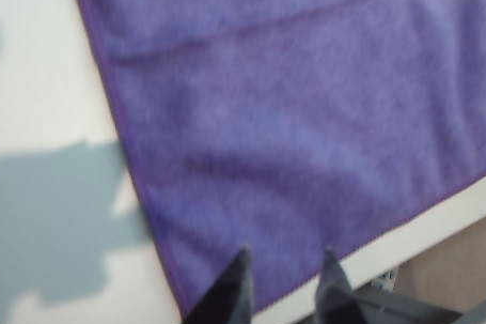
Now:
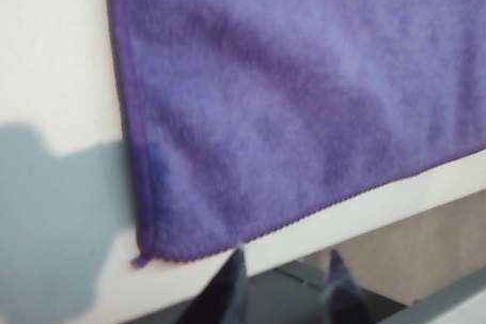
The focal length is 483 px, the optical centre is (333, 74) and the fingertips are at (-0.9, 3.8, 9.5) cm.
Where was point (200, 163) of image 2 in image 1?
[215, 259]
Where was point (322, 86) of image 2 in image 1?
[301, 178]
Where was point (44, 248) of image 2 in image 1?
out of view
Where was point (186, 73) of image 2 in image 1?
[191, 200]
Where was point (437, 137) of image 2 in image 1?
[421, 186]
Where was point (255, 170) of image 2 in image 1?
[260, 254]
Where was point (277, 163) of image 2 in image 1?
[278, 244]
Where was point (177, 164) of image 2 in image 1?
[198, 265]
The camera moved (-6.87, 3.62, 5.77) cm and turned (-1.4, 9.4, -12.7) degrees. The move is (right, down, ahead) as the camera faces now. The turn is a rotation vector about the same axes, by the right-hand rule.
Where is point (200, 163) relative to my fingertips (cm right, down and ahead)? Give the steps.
Match in image 1: (215, 259)
Lens distortion: small
Corrected for the turn = (215, 259) rotated by (1.4, -9.4, 12.7) degrees = (89, 216)
Parallax in x = 89 − 200 = -111 px
Pixels from centre = 89 − 333 = -244 px
Depth = (focal length × move right − pixels from centre × move ahead) / parallax = (483 × (-6.87) − (-244) × 5.77) / (-111) = (-3318.21 − (-1407.88)) / (-111) = -1910.33 / (-111) = 17.2 cm
Right of the camera = (x − centre x) × depth / focal length = (200 − 333) × 17.2 / 483 = -4.7 cm
Down from the camera = (y − centre y) × depth / focal length = (163 − 74) × 17.2 / 483 = 3.2 cm
Offset = (right, down, depth) − fingertips = (-4.7, 3.2, 17.2) − (-0.9, 3.8, 9.5) = (-3.8, -0.6, 7.7) cm
Between the fingers? no
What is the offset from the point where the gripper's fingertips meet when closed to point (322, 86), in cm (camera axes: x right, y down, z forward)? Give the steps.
Match in image 1: (301, 178)
Lens distortion: small
Corrected for the turn = (301, 178) rotated by (1.4, -9.4, 12.7) degrees = (199, 150)
Parallax in x = 199 − 322 = -123 px
Pixels from centre = 199 − 333 = -134 px
Depth = (focal length × move right − pixels from centre × move ahead) / parallax = (483 × (-6.87) − (-134) × 5.77) / (-123) = (-3318.21 − (-773.18)) / (-123) = -2545.03 / (-123) = 20.7 cm
Right of the camera = (x − centre x) × depth / focal length = (322 − 333) × 20.7 / 483 = -0.5 cm
Down from the camera = (y − centre y) × depth / focal length = (86 − 74) × 20.7 / 483 = 0.5 cm
Offset = (right, down, depth) − fingertips = (-0.5, 0.5, 20.7) − (-0.9, 3.8, 9.5) = (0.4, -3.3, 11.2) cm
Between the fingers? no
